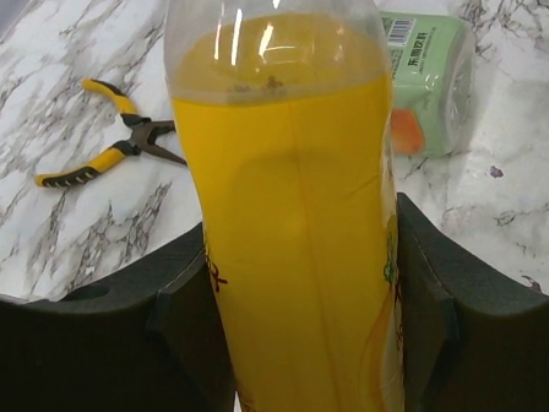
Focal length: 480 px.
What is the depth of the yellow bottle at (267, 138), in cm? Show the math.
Real span ≈ 3.8 cm
Edge pixels: (181, 145), (389, 129)
Apparent span = √((389 - 181)² + (145 - 129)²) = 209 px
Depth = focal length × real span / apparent span = 480 × 3.8 / 209 = 8.7 cm
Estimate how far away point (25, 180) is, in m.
0.443
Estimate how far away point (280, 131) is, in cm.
7.9
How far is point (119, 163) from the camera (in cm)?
42.1
